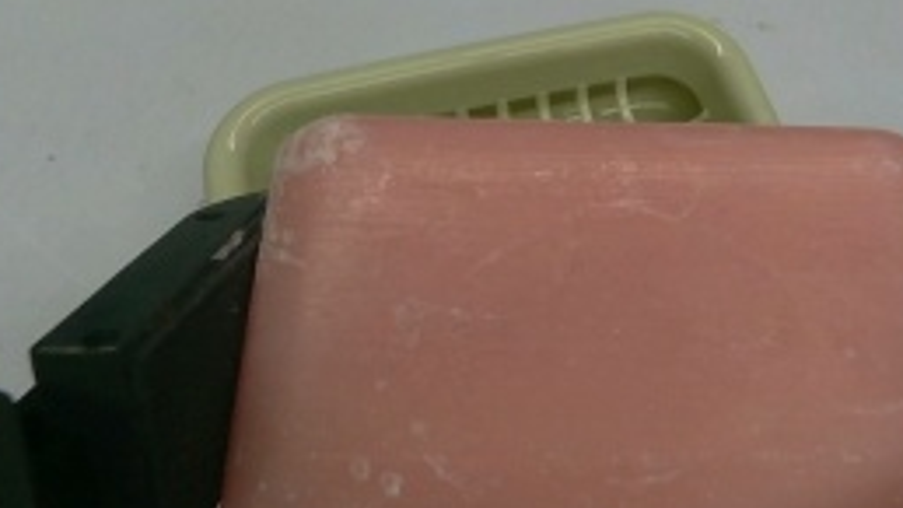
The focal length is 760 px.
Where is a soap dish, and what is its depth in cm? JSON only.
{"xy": [649, 68], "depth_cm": 18.1}
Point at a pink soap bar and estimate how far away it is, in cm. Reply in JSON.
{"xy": [617, 390], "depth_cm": 6.4}
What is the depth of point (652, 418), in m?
0.063
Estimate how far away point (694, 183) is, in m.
0.070
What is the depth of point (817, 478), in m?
0.062
